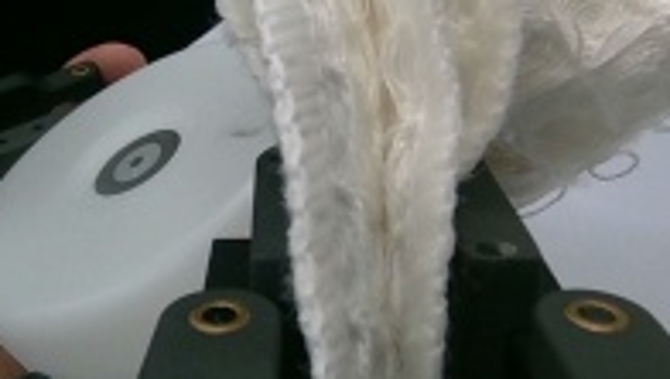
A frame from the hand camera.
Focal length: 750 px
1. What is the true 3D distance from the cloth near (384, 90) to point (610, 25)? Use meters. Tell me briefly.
~0.039m
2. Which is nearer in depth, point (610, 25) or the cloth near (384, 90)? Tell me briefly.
The cloth near (384, 90) is closer.
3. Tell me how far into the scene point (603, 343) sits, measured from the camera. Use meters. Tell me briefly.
Estimated at 0.070m.
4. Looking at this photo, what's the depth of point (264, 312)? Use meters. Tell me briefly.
It's roughly 0.073m from the lens.
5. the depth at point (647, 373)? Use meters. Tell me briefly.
Estimated at 0.065m.
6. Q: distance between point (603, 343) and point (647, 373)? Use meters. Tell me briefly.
About 0.005m, straight-line.
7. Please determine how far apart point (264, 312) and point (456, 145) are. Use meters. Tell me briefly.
The distance is about 0.025m.
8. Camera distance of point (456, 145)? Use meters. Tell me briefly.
It's 0.076m away.
